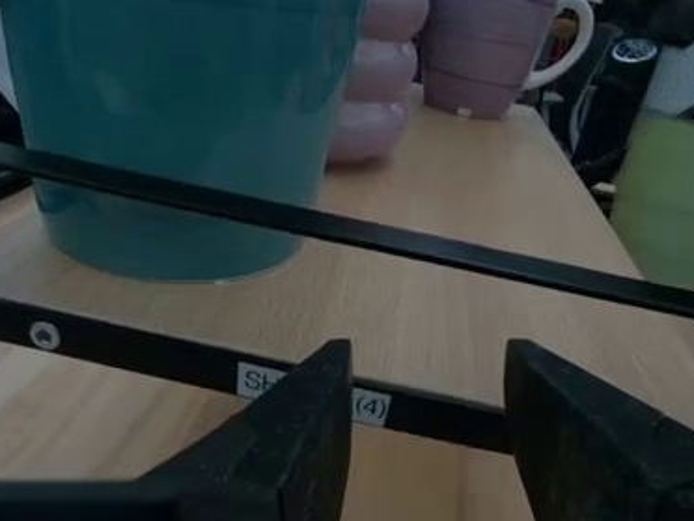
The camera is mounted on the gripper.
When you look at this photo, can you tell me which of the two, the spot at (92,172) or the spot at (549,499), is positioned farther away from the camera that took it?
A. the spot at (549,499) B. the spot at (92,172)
B
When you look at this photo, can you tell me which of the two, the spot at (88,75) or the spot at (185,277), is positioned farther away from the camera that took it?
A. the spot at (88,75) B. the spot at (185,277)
B
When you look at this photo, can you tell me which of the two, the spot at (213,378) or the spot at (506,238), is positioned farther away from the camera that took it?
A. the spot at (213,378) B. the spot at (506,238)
B
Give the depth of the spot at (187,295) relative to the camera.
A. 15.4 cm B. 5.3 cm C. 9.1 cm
A
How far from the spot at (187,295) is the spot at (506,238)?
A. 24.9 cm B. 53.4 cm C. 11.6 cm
C
